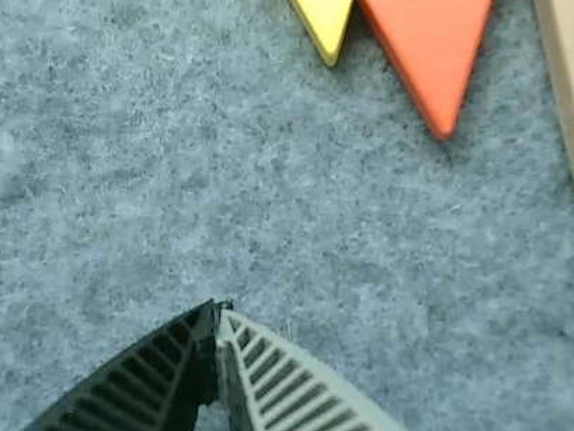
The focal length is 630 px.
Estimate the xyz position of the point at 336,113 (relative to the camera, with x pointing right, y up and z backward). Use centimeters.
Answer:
(1.0, 2.1, -13.4)

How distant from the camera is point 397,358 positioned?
0.427 ft

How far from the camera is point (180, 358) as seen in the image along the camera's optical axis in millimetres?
111

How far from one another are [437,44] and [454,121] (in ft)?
0.05

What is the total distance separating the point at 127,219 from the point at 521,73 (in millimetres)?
87

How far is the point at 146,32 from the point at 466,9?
0.07 meters

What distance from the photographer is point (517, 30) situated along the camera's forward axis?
133 millimetres

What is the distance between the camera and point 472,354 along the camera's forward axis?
0.423 feet

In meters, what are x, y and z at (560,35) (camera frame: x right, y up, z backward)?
(0.051, 0.034, -0.125)

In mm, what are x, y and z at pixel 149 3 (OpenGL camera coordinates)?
(-30, 46, -138)

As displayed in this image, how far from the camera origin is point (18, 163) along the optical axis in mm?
137

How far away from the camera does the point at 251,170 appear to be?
5.30 inches

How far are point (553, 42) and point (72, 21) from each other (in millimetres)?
100

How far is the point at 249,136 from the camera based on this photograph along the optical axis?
135mm

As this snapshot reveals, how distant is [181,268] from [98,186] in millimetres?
26

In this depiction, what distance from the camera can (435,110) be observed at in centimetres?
12.3

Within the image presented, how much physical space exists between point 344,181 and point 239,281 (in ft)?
0.10

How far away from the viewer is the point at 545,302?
129 mm
